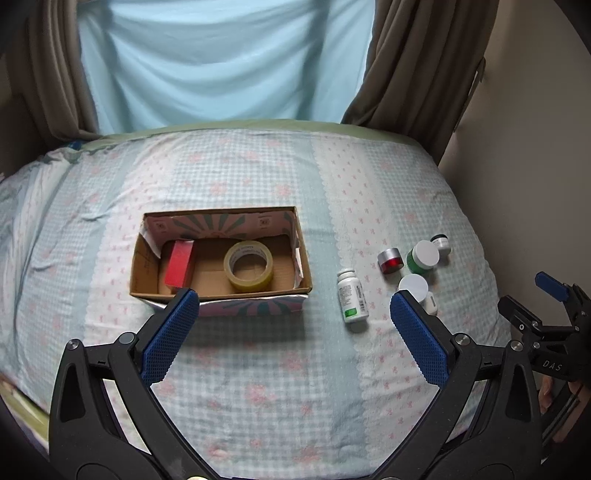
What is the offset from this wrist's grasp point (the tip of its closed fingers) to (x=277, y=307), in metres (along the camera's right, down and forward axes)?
(-0.033, 0.108, 0.250)

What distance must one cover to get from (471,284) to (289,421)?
55.6cm

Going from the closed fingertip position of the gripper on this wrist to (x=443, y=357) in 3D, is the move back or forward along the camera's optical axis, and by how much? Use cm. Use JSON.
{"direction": "back", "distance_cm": 7.1}

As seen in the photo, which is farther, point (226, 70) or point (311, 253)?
point (226, 70)

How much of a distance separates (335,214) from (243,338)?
13.85 inches

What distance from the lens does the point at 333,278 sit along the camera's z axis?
1.534 ft

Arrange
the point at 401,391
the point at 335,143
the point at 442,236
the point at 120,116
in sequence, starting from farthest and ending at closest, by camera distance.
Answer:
the point at 120,116 > the point at 335,143 > the point at 442,236 > the point at 401,391

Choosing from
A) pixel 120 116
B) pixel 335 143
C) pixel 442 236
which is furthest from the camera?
pixel 120 116

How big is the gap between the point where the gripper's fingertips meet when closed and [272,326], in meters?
0.310

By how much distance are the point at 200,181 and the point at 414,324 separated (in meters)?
0.598

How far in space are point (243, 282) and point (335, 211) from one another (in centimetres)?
28.9

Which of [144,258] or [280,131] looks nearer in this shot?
[144,258]

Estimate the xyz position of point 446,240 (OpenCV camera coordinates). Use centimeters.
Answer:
(38.3, 3.5, 48.7)

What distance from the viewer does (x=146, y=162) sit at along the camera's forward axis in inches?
23.23

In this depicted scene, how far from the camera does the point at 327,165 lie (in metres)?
0.649

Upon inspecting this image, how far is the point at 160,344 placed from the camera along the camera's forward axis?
0.071 meters

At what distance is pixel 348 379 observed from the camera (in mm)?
345

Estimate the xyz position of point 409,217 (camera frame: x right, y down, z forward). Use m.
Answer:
(0.315, -0.024, 0.576)

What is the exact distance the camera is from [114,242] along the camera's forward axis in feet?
1.424

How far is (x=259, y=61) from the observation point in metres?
0.736

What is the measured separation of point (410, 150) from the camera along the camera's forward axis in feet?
2.468

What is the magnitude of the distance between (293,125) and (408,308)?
2.519ft

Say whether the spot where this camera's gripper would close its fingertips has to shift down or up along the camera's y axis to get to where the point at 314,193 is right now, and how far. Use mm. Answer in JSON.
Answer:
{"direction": "up", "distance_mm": 120}

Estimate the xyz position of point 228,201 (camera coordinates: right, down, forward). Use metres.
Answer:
(-0.166, -0.060, 0.541)

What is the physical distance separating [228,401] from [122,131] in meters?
1.266

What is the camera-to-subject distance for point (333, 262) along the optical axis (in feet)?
1.594

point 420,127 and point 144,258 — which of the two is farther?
point 420,127
